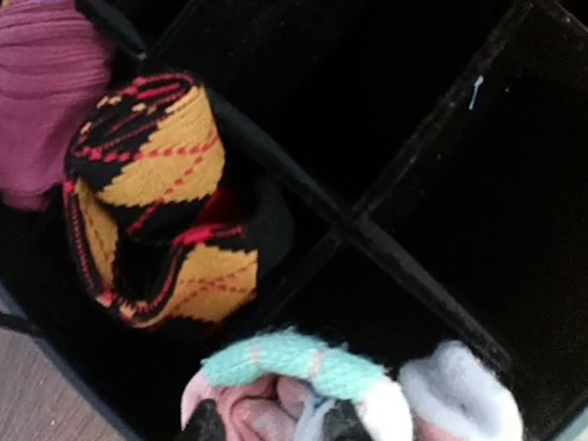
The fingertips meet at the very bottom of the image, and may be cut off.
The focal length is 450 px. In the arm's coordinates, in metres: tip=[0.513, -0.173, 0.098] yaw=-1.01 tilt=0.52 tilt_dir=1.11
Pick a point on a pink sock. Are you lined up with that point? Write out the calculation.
Pink sock: at (468, 424)
Spot straight below the gripper: (274, 421)
Gap right in the image ≈ 0.045 m
Gap up in the image ≈ -0.001 m
Image right, in the arm's axes = (cos(yaw), sin(yaw)) = (cos(-1.01), sin(-1.01)) = (0.532, -0.847)
Image up, in the arm's axes = (-sin(yaw), cos(yaw)) = (0.847, 0.532)
Move = gap right × image right + gap up × image up = 0.045 × (0.532, -0.847) + (-0.001) × (0.847, 0.532) = (0.023, -0.039) m
New position = tip + move = (0.513, -0.173) + (0.023, -0.039) = (0.536, -0.212) m
Length of the move = √(0.023² + (-0.039)²) = 0.045 m
Lined up (within 0.02 m)? 0.045 ≥ 0.02, so no
